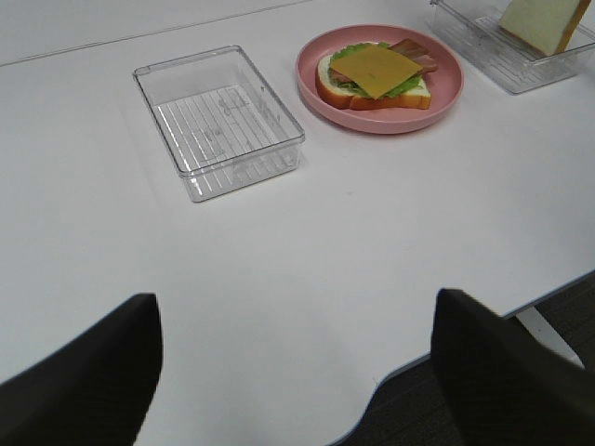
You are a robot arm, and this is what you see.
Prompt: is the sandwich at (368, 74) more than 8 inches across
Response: no

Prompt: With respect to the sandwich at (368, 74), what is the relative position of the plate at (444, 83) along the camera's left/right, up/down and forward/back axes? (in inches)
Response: 4.0 inches right, 0.1 inches down and 1.1 inches forward

